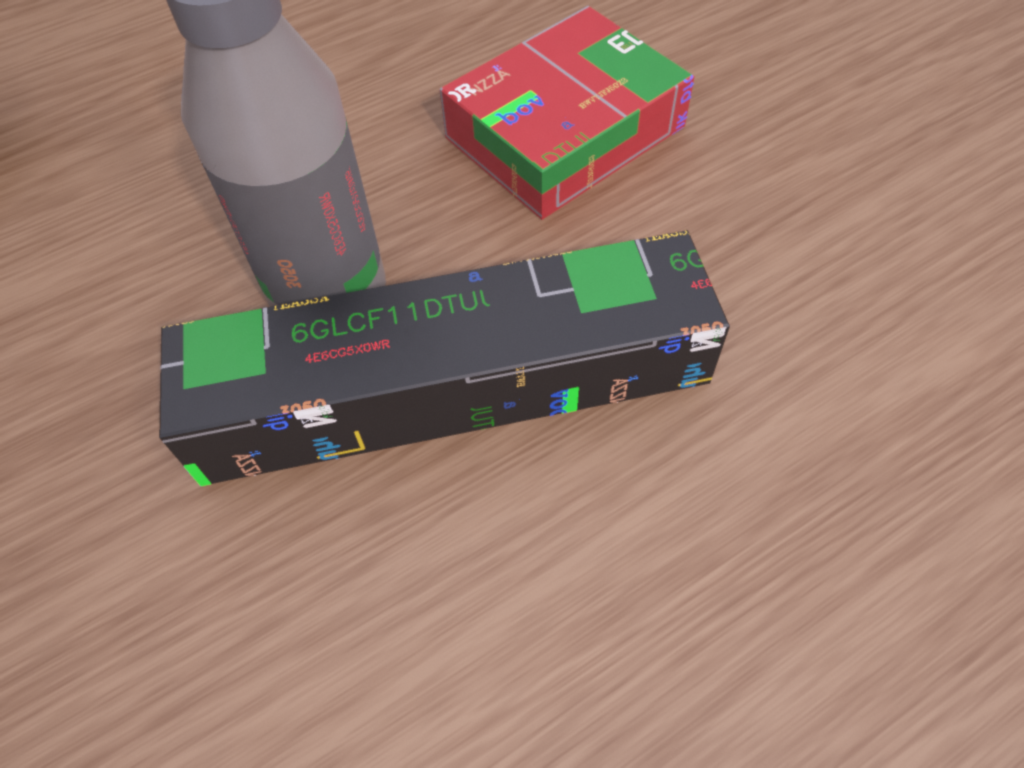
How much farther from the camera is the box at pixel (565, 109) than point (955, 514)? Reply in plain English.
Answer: Looks like 2.7 in.
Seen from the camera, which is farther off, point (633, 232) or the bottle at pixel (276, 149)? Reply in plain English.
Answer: Point (633, 232) is the more distant one.
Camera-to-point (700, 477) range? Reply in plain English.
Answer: It's about 11.4 in away.
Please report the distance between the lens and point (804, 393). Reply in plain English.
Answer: Roughly 12.1 in from the viewpoint.
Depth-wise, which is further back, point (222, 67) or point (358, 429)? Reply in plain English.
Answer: Point (358, 429) sits farther back.
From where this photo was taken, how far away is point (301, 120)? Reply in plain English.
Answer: 9.7 in.
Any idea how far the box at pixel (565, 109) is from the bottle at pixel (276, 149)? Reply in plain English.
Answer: Around 5.8 in.
